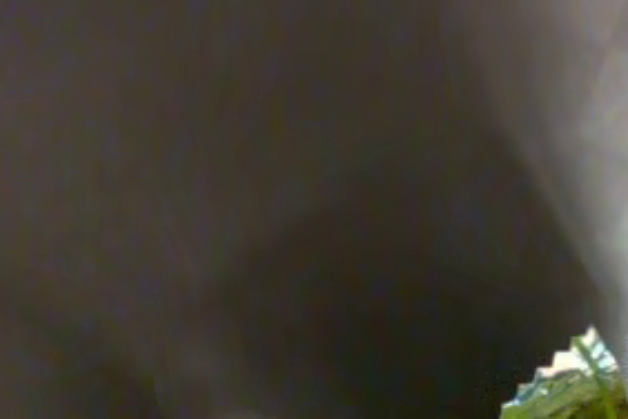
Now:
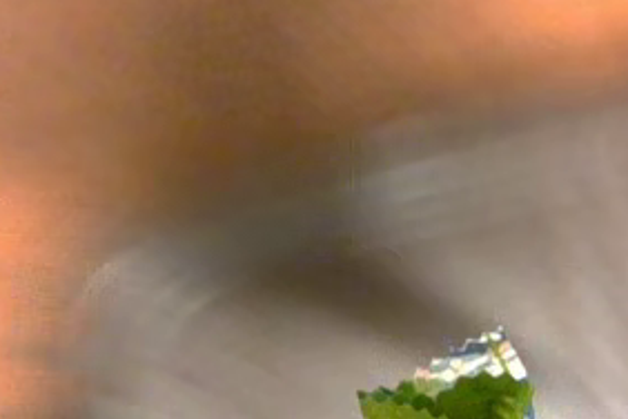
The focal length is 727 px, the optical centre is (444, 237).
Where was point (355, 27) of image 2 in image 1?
out of view
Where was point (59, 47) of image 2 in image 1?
out of view
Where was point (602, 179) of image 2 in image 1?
out of view
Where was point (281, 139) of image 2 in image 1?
out of view
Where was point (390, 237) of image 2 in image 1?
out of view
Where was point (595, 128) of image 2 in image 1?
out of view
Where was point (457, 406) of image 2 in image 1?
on the gripper
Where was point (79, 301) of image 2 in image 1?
out of view
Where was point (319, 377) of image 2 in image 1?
out of view
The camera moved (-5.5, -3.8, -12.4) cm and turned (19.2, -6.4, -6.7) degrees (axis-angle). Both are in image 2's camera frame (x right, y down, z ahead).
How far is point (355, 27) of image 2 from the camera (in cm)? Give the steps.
In image 1: out of view, so can't triangulate
Depth by eye ~ 22.0 cm
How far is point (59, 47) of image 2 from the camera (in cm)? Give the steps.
In image 1: out of view, so can't triangulate
Depth by eye ~ 21.0 cm
